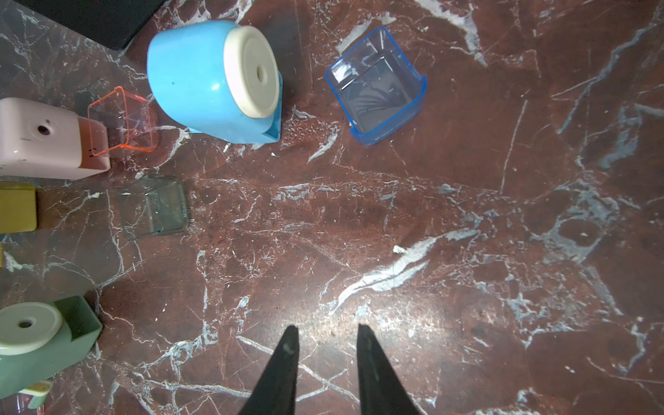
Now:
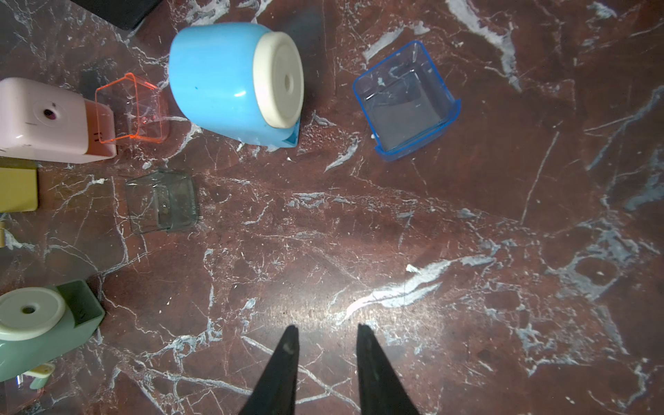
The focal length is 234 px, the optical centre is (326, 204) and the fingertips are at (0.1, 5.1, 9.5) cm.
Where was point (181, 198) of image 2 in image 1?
[173, 203]
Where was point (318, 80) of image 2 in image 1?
[296, 76]
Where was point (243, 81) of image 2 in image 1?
[216, 74]
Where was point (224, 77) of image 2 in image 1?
[199, 72]
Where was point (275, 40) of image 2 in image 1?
[243, 32]
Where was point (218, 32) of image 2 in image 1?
[190, 31]
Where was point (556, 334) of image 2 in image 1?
[547, 301]
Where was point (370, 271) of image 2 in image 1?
[359, 256]
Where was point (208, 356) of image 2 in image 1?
[204, 361]
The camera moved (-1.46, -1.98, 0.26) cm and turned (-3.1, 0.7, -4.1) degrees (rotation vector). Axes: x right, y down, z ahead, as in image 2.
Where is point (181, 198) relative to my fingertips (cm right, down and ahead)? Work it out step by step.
Match in image 1: (173, 203)
Lens distortion: small
Corrected for the turn = (173, 203) rotated by (3.1, -0.7, 4.1) degrees = (169, 179)
Parallax in y = 179 - 198 = -19 px
Pixels from centre = 179 - 204 = -25 px
Depth = (focal length × move down - pixels from centre × move ahead) / parallax = (234 × (-1.98) - (-25) × 0.26) / (-19) = (-463.32 - (-6.5)) / (-19) = -456.82 / (-19) = 24.0 cm
Right of the camera = (x - centre x) × depth / focal length = (181 - 326) × 24.0 / 234 = -14.9 cm
Down from the camera = (y - centre y) × depth / focal length = (198 - 204) × 24.0 / 234 = -0.6 cm
From the fingertips = (right, down, depth) - fingertips = (-14.9, -0.6, 24.0) - (0.1, 5.1, 9.5) = (-15.0, -5.7, 14.5) cm
Would closing now pinch that exact spot? no
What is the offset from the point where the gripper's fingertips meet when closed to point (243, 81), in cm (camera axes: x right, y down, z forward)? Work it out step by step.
Match in image 1: (216, 74)
Lens distortion: small
Corrected for the turn = (216, 74) rotated by (3.1, -0.7, 4.1) degrees = (219, 48)
Parallax in y = 48 - 81 = -33 px
Pixels from centre = 48 - 204 = -156 px
Depth = (focal length × move down - pixels from centre × move ahead) / parallax = (234 × (-1.98) - (-156) × 0.26) / (-33) = (-463.32 - (-40.56)) / (-33) = -422.76 / (-33) = 12.8 cm
Right of the camera ≈ -4.5 cm
Down from the camera ≈ -6.3 cm
From the fingertips = (right, down, depth) - fingertips = (-4.5, -6.3, 12.8) - (0.1, 5.1, 9.5) = (-4.6, -11.4, 3.3) cm
Would closing now pinch that exact spot? no
